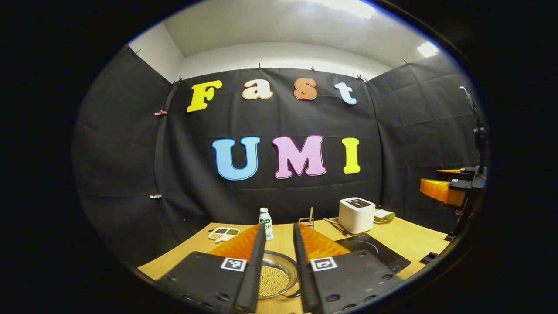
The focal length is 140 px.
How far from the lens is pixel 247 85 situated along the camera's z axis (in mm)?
939

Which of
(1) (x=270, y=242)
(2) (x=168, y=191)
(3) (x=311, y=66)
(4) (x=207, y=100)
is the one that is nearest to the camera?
(1) (x=270, y=242)

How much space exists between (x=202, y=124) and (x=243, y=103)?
0.348 metres

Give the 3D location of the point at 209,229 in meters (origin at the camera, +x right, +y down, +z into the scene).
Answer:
(-0.426, 0.485, 0.681)

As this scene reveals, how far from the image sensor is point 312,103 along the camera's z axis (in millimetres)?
969

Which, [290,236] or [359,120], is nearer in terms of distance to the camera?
[290,236]

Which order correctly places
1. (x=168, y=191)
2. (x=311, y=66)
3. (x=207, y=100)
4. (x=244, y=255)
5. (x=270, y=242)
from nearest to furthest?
(x=244, y=255)
(x=270, y=242)
(x=168, y=191)
(x=207, y=100)
(x=311, y=66)

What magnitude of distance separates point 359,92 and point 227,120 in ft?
3.906

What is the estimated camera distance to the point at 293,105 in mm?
956

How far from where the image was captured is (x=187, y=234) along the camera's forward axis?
0.729 meters

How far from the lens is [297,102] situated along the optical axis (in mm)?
960

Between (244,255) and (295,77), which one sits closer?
(244,255)

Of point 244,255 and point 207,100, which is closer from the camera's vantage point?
point 244,255

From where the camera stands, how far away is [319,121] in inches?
37.79

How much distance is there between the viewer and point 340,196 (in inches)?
36.11

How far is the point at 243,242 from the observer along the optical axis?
97mm

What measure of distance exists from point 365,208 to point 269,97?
1005 millimetres

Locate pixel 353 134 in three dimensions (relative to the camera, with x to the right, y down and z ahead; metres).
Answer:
(0.584, -0.221, 0.961)

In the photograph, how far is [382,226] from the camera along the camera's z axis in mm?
453

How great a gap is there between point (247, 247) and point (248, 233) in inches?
1.16

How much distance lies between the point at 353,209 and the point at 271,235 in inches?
15.93

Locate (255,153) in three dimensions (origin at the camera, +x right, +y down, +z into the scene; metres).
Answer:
(-0.149, -0.043, 0.905)

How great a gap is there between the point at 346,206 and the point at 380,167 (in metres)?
0.672
